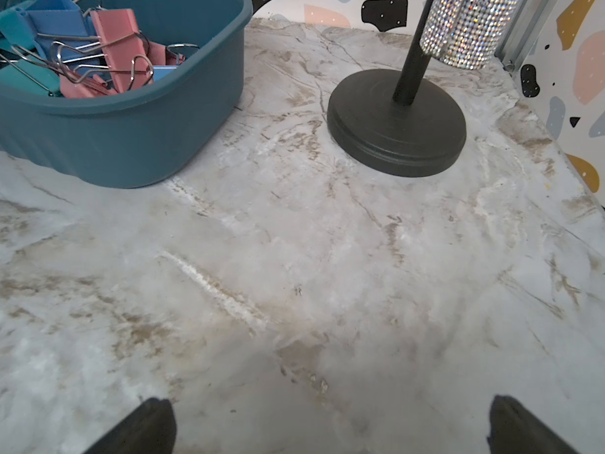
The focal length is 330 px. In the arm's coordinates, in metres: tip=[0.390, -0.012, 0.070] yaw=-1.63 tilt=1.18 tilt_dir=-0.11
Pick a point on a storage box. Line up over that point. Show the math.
Storage box: at (110, 147)
Going straight down, the gripper lands at: (317, 448)
Error right in the image ~ -0.112 m
Error up in the image ~ 0.113 m
Image right, in the arm's axes = (cos(yaw), sin(yaw)) = (cos(-1.63), sin(-1.63)) = (-0.059, -0.998)
Image up, in the arm's axes = (-sin(yaw), cos(yaw)) = (0.998, -0.059)
Move = error right * image right + error up * image up = -0.112 * (-0.059, -0.998) + 0.113 * (0.998, -0.059) = (0.119, 0.105) m
New position = tip + move = (0.390, -0.012) + (0.119, 0.105) = (0.509, 0.093) m
Distance to move = sqrt(0.119**2 + 0.105**2) = 0.159 m
Lined up before moving (within 0.02 m)? 0.159 >= 0.02, so no
